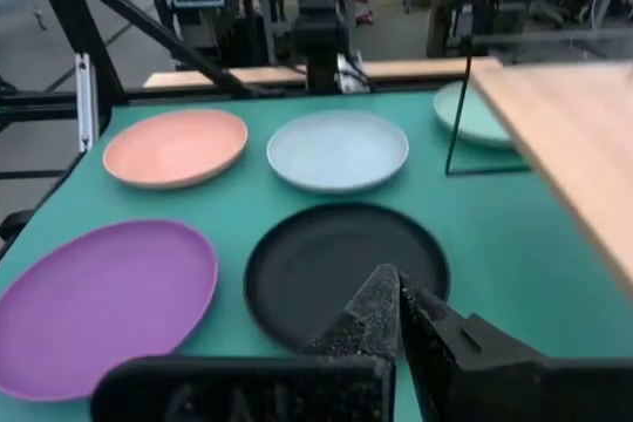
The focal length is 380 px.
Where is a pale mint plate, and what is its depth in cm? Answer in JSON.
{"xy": [482, 130], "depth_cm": 58.4}
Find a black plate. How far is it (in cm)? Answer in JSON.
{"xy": [318, 256], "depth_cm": 40.7}
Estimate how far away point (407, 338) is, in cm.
8.9
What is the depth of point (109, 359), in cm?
32.2
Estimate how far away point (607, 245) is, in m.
0.229
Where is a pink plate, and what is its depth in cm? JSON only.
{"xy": [182, 145], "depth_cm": 57.4}
